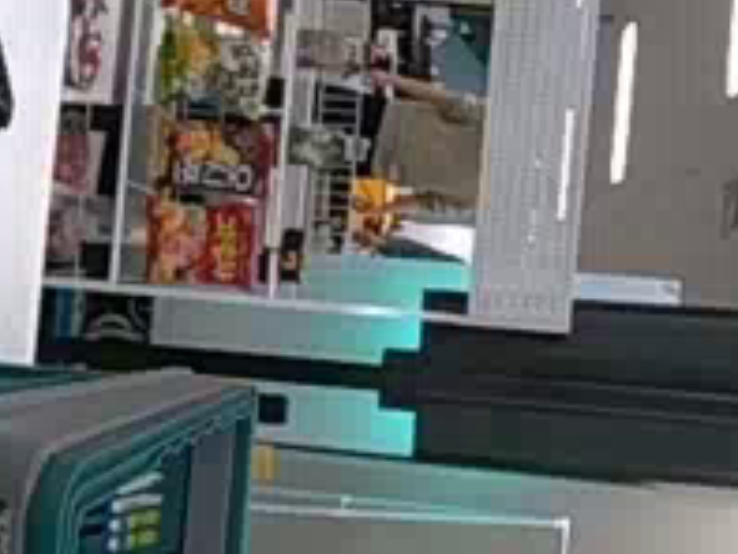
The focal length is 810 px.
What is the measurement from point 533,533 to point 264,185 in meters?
1.244

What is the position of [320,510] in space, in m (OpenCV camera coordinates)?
(-0.137, 0.645, 2.203)

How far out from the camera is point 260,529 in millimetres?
2243

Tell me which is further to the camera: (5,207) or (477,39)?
(477,39)

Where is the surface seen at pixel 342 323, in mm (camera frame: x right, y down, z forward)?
(-78, 135, 2309)

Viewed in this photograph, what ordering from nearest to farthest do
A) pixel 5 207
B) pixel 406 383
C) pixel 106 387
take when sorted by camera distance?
1. pixel 106 387
2. pixel 5 207
3. pixel 406 383

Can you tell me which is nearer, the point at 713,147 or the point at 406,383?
the point at 406,383

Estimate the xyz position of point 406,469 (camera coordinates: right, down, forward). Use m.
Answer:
(0.100, 0.534, 2.231)

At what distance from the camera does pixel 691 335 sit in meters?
1.564

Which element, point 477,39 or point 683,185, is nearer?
point 683,185

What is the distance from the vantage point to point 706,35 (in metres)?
4.971

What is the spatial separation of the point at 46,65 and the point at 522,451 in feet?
3.758

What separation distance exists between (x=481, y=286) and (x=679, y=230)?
345.9 cm

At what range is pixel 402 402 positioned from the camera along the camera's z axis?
58.80 inches

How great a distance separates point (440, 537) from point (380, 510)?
0.716 ft

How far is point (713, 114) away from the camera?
14.885 feet

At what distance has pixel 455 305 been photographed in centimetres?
163.9

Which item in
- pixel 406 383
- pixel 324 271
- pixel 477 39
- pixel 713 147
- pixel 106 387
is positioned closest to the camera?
pixel 106 387

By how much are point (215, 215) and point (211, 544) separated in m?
1.093

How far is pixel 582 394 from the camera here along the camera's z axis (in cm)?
146.3

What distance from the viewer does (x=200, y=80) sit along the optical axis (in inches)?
60.08

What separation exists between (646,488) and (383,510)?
0.713m

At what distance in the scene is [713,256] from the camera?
4161 mm
